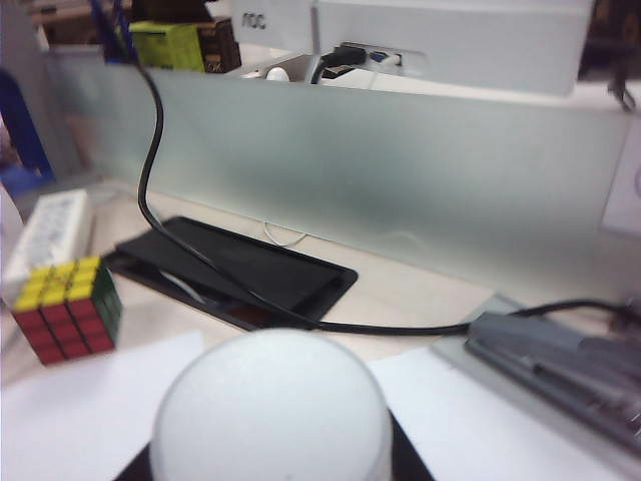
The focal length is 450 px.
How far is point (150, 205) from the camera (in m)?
0.594
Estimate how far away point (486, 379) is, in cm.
32.0
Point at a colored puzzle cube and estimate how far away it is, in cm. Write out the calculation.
Position in the image: (67, 308)
Edge pixels: (57, 265), (77, 356)
Size in the image = sqrt((77 - 57)^2 + (356 - 265)^2) = 93 px
Physical size ≈ 7.7 cm
Distance = focal length * physical size / size in the image = 450 * 7.7 / 93 = 37.3 cm
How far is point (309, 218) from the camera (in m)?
0.498
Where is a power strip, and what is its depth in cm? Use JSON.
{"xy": [54, 237], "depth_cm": 45.7}
